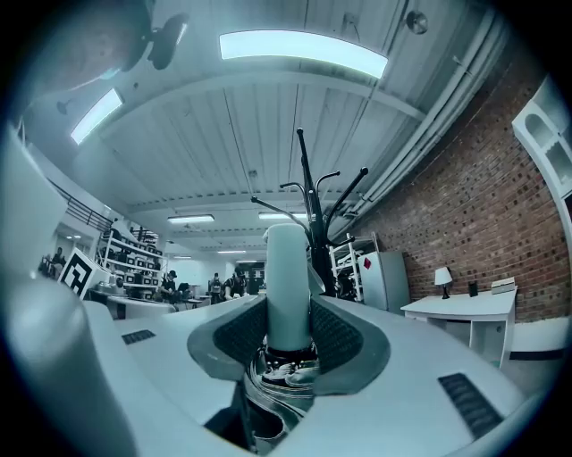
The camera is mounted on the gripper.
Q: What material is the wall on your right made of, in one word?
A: Brick
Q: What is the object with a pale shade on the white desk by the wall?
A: It is a table lamp.
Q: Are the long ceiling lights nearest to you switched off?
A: No, the long ceiling lights nearest to you are switched on.
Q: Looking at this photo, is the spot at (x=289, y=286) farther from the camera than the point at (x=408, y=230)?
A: no
